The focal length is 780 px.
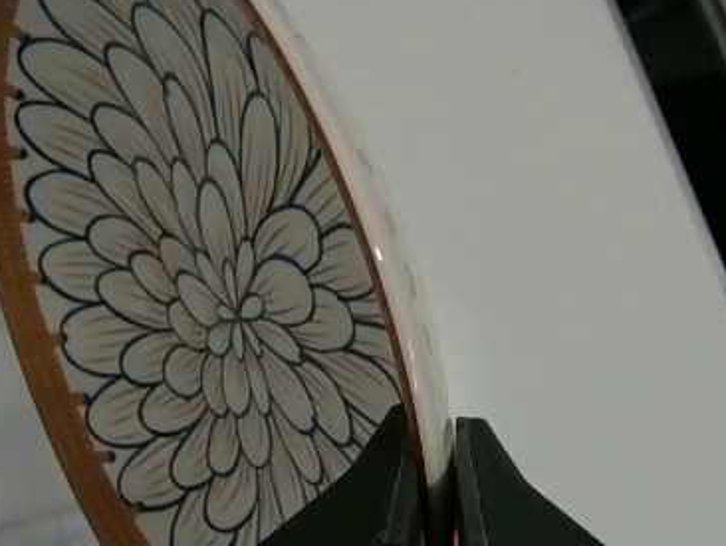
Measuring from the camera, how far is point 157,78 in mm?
185

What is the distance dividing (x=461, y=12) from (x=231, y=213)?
0.375 m

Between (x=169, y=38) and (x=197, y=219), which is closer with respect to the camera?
(x=169, y=38)

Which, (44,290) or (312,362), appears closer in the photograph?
(312,362)

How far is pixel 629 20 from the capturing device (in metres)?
0.793

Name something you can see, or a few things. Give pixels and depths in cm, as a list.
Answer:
- orange-rimmed petal-pattern plate (197, 288): 21.1 cm

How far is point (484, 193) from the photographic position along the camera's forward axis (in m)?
0.484

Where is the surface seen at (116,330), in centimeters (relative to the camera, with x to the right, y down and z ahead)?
(-7.2, 1.7, 23.7)

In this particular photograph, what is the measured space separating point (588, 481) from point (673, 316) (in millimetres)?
133

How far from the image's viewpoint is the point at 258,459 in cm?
20.8

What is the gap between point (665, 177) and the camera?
1.760 feet

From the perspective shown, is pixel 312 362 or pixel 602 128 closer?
pixel 312 362

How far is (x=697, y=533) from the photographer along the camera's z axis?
0.472 meters

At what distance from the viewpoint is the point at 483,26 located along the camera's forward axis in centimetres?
51.6

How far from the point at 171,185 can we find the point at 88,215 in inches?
1.63

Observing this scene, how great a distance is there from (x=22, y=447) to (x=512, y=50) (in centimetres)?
37.3

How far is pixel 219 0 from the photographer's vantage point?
153mm

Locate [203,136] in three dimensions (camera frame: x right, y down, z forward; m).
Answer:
(-0.035, -0.030, 0.181)
